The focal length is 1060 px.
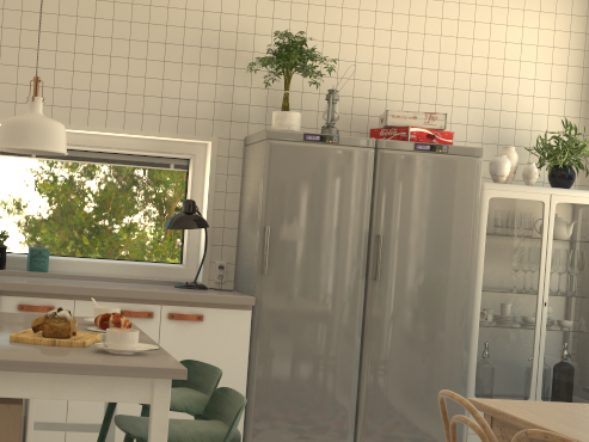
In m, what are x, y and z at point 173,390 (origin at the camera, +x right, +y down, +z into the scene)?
(-0.43, 0.61, 3.78)

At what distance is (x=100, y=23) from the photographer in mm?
5556

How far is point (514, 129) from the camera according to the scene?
617cm

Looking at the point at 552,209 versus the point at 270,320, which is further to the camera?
the point at 552,209

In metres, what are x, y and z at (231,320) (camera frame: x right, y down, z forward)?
(-0.31, 0.49, 5.17)

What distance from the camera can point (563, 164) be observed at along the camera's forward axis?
5.92 m

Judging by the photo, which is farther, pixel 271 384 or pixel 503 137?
pixel 503 137

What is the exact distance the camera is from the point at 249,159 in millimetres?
5598

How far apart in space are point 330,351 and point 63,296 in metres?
1.36

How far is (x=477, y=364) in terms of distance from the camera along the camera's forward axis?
5619mm

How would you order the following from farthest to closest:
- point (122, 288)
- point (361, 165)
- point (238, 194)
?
1. point (238, 194)
2. point (361, 165)
3. point (122, 288)

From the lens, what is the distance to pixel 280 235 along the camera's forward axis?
17.3 feet

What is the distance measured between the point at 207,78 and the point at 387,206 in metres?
1.20

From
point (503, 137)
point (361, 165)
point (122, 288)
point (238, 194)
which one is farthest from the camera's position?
point (503, 137)

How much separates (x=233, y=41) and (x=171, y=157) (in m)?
0.71

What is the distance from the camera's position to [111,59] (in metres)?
5.57

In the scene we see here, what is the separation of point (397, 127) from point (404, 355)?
46.1 inches

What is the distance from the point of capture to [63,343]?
302 centimetres

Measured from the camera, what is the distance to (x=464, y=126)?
609 centimetres

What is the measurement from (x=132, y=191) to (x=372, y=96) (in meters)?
1.43

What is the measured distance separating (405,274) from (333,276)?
0.37 metres

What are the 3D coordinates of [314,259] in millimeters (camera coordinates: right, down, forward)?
(98, 194, 5320)
